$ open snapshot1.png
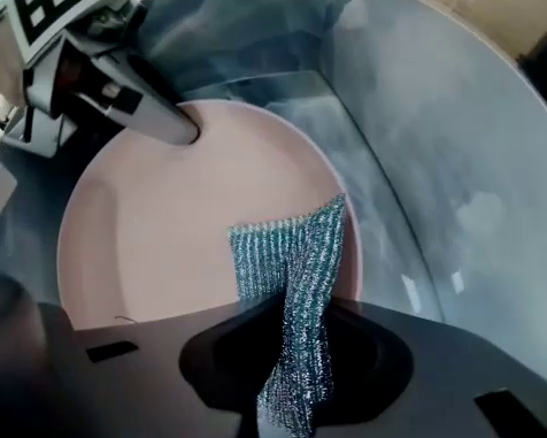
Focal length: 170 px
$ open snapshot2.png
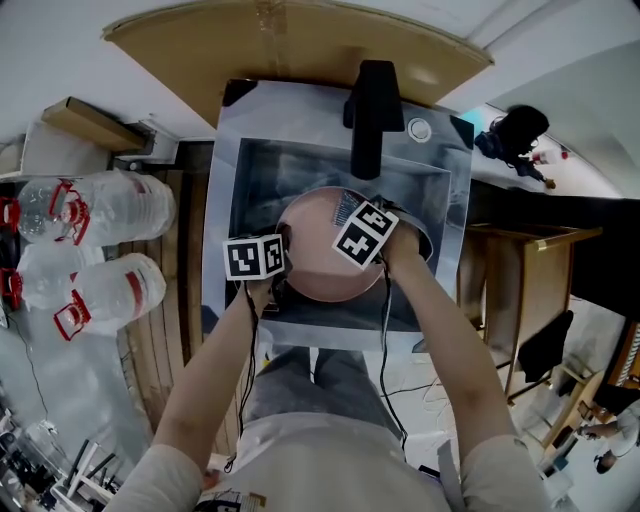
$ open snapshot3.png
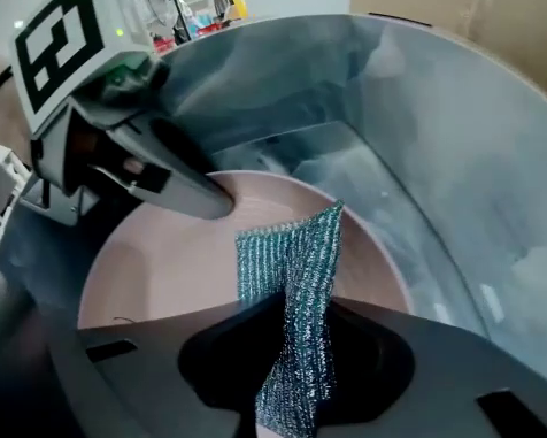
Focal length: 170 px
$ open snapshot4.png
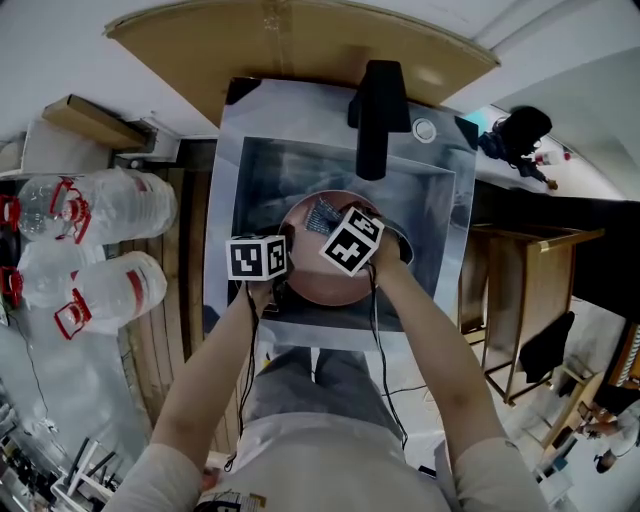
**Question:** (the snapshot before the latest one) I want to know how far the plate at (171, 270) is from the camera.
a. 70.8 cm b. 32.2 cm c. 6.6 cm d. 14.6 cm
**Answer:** d. 14.6 cm

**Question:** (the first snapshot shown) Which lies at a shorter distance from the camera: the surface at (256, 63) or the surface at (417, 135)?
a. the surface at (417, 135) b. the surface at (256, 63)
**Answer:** a. the surface at (417, 135)

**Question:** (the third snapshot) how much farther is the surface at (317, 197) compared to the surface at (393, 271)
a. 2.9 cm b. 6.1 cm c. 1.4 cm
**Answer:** a. 2.9 cm

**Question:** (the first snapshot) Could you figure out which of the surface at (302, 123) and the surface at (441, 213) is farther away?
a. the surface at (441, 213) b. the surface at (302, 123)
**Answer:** b. the surface at (302, 123)

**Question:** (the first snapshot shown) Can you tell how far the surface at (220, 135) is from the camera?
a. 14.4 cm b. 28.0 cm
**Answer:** a. 14.4 cm

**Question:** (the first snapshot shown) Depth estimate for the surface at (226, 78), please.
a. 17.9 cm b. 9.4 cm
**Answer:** a. 17.9 cm

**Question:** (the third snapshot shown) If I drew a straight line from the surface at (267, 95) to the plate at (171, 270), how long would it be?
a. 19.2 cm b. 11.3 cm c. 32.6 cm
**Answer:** a. 19.2 cm

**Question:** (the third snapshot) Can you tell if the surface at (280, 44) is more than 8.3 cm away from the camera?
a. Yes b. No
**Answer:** a. Yes

